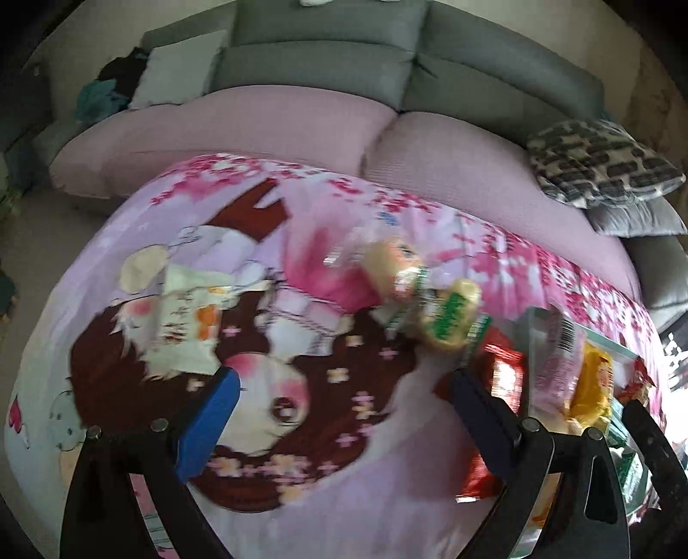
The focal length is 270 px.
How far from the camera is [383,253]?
21.0cm

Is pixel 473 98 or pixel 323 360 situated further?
pixel 473 98

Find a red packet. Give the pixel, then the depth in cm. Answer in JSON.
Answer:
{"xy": [501, 379], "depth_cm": 15.7}

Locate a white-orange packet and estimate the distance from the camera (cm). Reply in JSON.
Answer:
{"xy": [188, 314], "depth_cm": 18.2}

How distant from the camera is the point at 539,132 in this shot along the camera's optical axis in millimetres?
467

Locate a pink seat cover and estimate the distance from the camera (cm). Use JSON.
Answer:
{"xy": [266, 125], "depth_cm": 46.2}

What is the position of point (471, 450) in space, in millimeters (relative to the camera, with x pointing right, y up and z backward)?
(101, -121, -163)

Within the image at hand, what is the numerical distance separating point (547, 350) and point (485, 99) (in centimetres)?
82.7

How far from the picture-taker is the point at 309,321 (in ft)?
0.70

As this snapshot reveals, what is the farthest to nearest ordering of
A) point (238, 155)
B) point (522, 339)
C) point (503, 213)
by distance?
point (238, 155), point (503, 213), point (522, 339)

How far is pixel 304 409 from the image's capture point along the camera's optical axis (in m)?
0.17

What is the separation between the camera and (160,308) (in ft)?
0.64

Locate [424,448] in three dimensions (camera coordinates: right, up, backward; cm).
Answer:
(6.0, -11.2, -16.4)

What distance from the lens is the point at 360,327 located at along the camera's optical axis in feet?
0.70

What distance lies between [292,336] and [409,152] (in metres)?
0.40

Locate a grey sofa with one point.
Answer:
[322,65]

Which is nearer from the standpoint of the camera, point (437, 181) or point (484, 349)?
point (484, 349)

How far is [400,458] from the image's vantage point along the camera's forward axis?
0.523ft

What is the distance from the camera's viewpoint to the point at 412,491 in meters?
0.14

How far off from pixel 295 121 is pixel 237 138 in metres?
0.14

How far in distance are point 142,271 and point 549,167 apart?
0.73m
